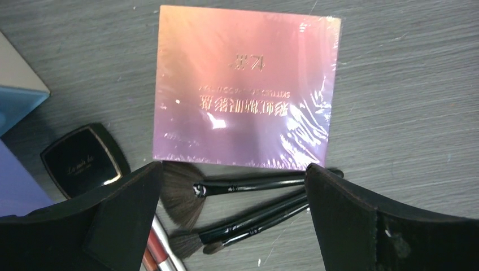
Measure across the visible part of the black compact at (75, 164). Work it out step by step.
True size ≈ 6.9 cm
Endpoints: (51, 177), (117, 144)
Size in pixels = √((117 - 51)² + (177 - 144)²) = 74 px
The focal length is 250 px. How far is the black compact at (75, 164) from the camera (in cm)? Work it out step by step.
Depth = focal length · true size / size in pixels = 250 · 6.9 / 74 = 23.3 cm
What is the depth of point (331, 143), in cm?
25.0
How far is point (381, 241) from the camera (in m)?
0.07
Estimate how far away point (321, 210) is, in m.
0.12
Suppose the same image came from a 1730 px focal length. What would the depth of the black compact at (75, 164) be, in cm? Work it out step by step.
Depth = focal length · true size / size in pixels = 1730 · 6.9 / 74 = 161.3 cm
